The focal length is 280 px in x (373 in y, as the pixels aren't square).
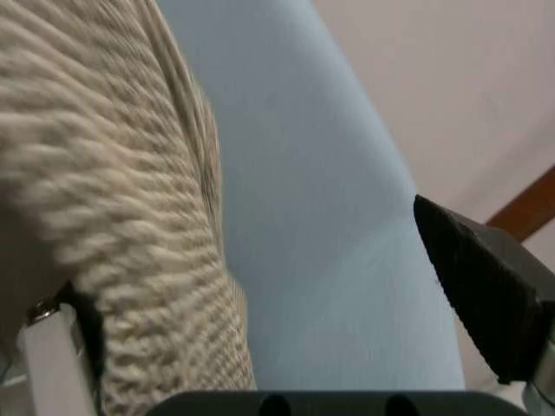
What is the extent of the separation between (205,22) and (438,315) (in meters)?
0.408

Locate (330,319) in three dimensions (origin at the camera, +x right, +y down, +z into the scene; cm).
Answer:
(8.2, 12.1, 41.1)

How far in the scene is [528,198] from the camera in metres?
0.426

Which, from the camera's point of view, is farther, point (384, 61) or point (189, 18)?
point (384, 61)

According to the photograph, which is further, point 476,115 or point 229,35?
point 476,115

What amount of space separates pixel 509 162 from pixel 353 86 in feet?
1.218

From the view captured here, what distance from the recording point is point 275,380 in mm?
418

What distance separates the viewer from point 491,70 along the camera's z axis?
50.6cm

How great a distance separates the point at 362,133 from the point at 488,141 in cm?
31.2

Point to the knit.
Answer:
(105, 174)

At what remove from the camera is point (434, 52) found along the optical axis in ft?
1.647

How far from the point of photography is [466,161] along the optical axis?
0.551 metres

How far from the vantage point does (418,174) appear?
563 mm

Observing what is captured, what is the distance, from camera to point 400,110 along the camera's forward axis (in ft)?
1.745

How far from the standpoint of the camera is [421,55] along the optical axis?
50.5cm

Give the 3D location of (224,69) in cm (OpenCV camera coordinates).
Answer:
(-6.9, -14.1, 38.3)

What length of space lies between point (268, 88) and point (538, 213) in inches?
16.69
